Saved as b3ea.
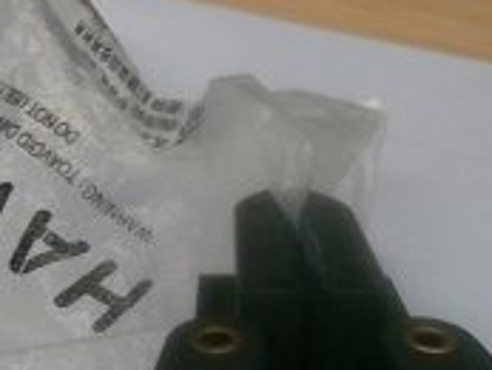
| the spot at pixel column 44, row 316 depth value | 15.4 cm |
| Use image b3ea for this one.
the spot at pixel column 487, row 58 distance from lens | 27.0 cm |
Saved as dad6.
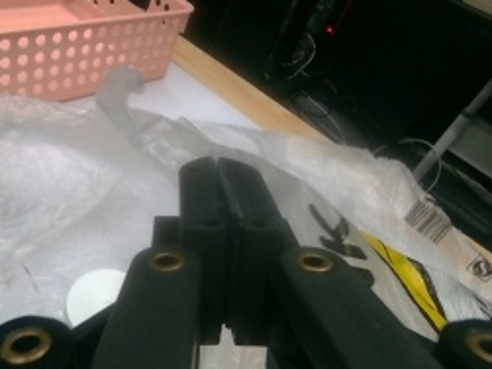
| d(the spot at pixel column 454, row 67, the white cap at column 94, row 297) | 160.6 cm |
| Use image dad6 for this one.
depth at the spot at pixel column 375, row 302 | 6.7 cm |
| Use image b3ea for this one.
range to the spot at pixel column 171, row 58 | 22.8 cm |
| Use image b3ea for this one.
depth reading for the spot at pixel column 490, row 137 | 20.7 cm |
